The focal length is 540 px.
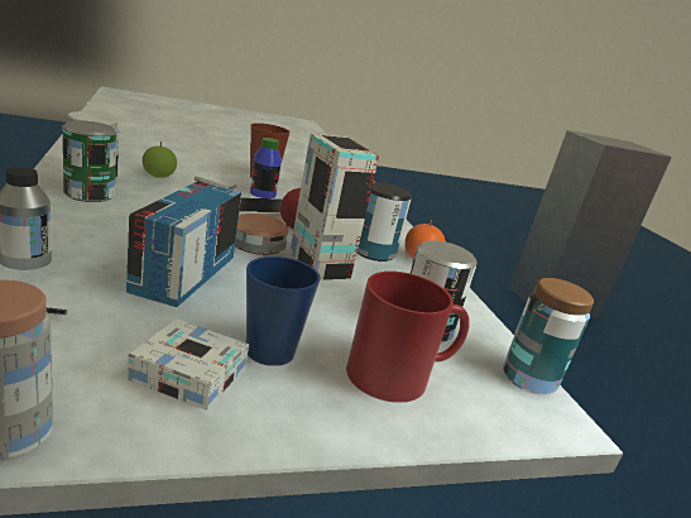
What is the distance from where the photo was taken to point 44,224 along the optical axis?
2.077ft

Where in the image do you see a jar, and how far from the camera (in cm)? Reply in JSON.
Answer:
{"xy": [0, 368], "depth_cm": 35.9}

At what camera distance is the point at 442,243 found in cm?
67.9

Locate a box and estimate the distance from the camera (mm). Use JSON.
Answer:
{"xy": [187, 363], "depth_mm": 491}

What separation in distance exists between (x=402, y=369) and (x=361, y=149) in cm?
32.6

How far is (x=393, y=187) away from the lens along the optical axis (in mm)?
873

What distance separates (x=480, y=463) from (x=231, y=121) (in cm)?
133.1

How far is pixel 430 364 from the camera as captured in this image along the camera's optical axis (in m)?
0.546

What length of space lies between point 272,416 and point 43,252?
0.357 metres

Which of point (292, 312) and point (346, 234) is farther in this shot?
point (346, 234)

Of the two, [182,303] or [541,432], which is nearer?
[541,432]

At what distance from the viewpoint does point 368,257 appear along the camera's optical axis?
2.839 ft

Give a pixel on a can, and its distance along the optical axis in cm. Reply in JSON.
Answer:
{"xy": [384, 222], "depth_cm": 84.0}

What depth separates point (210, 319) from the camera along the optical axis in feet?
2.033

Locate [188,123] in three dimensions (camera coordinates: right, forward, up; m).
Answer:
(-0.419, 1.475, 0.364)

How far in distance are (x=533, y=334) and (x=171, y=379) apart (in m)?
0.375

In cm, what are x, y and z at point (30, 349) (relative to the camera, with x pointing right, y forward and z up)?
(-21.1, 36.9, -6.1)

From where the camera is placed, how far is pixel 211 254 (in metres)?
0.688

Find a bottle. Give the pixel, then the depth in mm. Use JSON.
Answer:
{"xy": [23, 221], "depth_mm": 613}

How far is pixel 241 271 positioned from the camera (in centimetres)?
74.4

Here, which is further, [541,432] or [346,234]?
[346,234]
